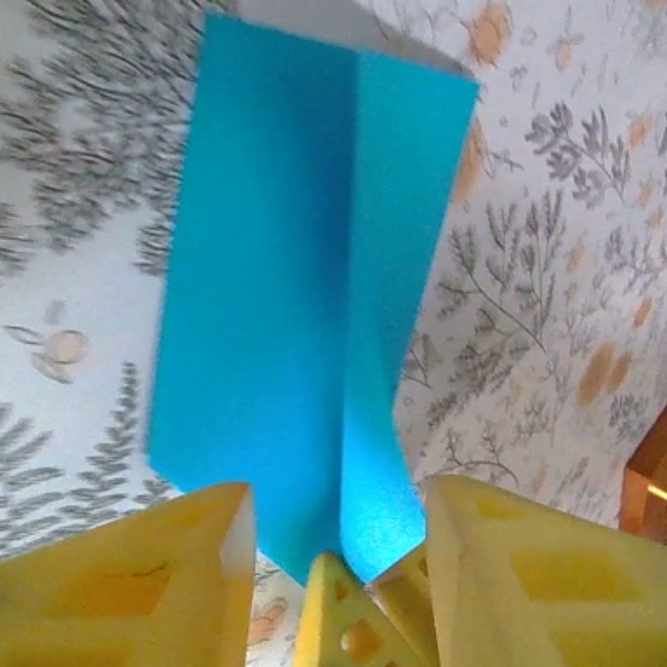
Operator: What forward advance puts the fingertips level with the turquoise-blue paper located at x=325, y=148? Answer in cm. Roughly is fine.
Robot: 9 centimeters
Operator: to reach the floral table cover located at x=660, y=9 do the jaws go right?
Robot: Yes
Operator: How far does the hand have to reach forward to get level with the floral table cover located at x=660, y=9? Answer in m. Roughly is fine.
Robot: 0.23 meters
